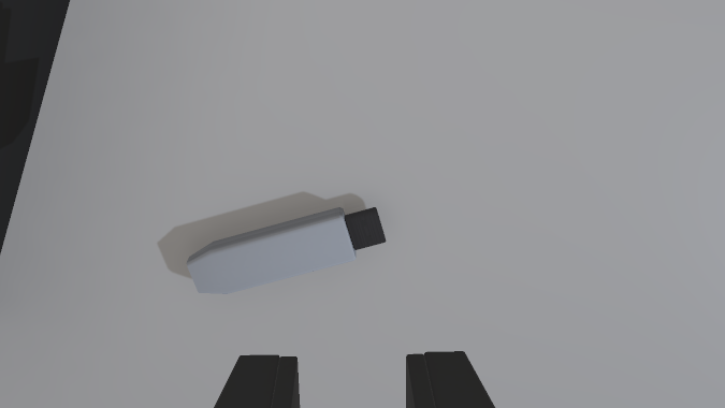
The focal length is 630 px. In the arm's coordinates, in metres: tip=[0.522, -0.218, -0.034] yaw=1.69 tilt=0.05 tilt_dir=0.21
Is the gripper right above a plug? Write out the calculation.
Plug: at (284, 250)
Going straight down, the gripper lands at: (348, 244)
Gap right in the image ≈ -0.013 m
Gap up in the image ≈ -0.001 m
Image right, in the arm's axes = (cos(yaw), sin(yaw)) = (cos(1.69), sin(1.69)) = (-0.119, 0.993)
Image up, in the arm's axes = (-sin(yaw), cos(yaw)) = (-0.993, -0.119)
Move = gap right × image right + gap up × image up = -0.013 × (-0.119, 0.993) + (-0.001) × (-0.993, -0.119) = (0.003, -0.013) m
Goal = tip + move = (0.522, -0.218) + (0.003, -0.013) = (0.525, -0.231) m
Length of the move = √(0.003² + (-0.013)²) = 0.013 m
Lined up (within 0.02 m)? 0.013 < 0.02, so yes
